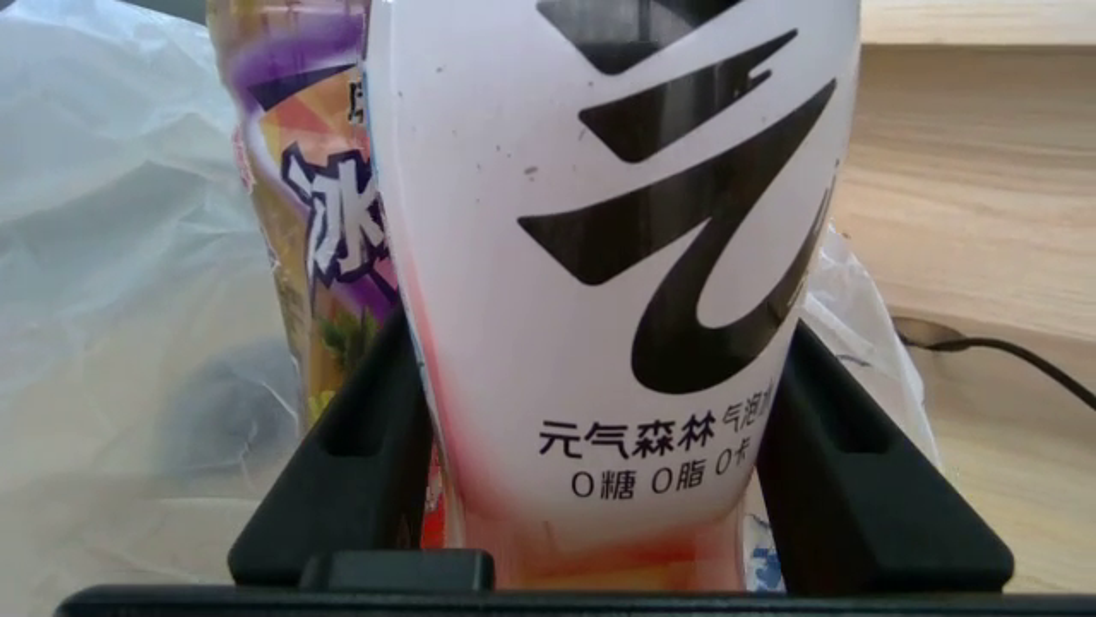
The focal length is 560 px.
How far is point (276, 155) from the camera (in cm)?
12.2
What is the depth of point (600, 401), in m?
0.074
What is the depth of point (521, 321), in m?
0.069
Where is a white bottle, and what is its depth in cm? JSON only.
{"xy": [610, 134], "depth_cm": 5.8}
